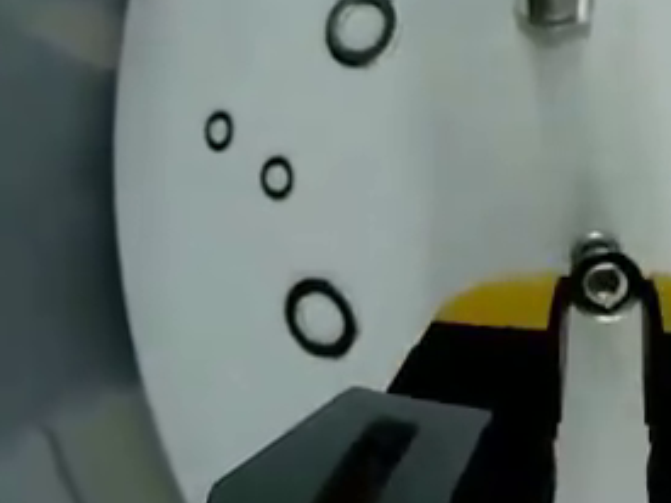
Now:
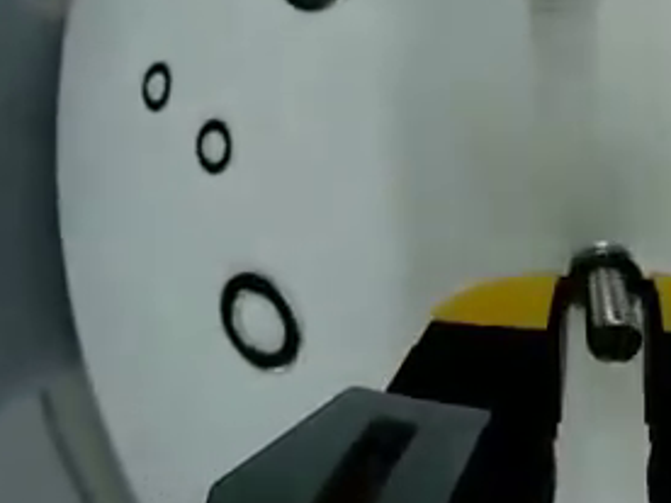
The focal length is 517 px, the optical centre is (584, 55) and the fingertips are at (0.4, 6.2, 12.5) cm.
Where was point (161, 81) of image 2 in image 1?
[223, 126]
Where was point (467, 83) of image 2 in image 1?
[486, 121]
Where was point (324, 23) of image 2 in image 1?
[368, 76]
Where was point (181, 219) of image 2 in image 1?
[246, 239]
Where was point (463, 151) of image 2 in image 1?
[485, 175]
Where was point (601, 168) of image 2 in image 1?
[593, 187]
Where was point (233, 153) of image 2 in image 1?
[295, 183]
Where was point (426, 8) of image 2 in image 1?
[450, 63]
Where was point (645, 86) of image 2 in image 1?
[622, 120]
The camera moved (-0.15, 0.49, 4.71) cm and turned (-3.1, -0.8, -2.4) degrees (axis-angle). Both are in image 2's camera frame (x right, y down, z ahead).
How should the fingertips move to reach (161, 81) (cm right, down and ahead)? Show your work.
Same point in image 1: (223, 126)
Lens distortion: too large to triangulate
Depth ≈ 14.7 cm
Right of the camera ≈ -16.0 cm
Down from the camera ≈ 1.0 cm
Offset = (right, down, depth) - fingertips = (-16.0, 1.0, 14.7) - (0.4, 6.2, 12.5) = (-16.4, -5.2, 2.2) cm
Between the fingers? no
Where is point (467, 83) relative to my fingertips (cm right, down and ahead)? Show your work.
Same point in image 1: (486, 121)
Lens distortion: small
Corrected for the turn = (486, 121) rotated by (3.1, 0.8, 2.4) degrees = (492, 89)
Parallax in x = 492 - 467 = 25 px
Pixels from centre = 492 - 584 = -92 px
Depth = (focal length · move right - pixels from centre · move ahead) / parallax = (517 · (-0.15) - (-92) · 4.71) / 25 = (-77.55 - (-433.32)) / 25 = 355.77 / 25 = 14.2 cm
Right of the camera = (x - centre x) · depth / focal length = (467 - 584) · 14.2 / 517 = -3.2 cm
Down from the camera = (y - centre y) · depth / focal length = (83 - 55) · 14.2 / 517 = 0.8 cm
Offset = (right, down, depth) - fingertips = (-3.2, 0.8, 14.2) - (0.4, 6.2, 12.5) = (-3.6, -5.4, 1.7) cm
Between the fingers? no
